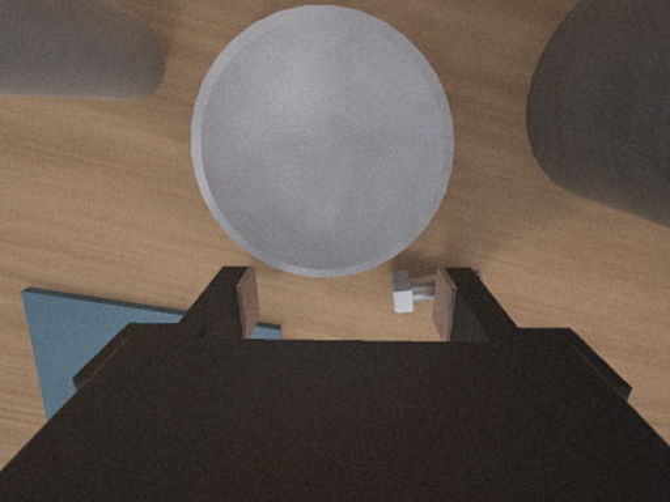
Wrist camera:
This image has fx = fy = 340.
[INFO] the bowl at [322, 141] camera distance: 11.6 cm.
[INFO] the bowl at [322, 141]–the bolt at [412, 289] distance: 6.2 cm.
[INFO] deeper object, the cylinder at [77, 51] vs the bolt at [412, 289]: The bolt.
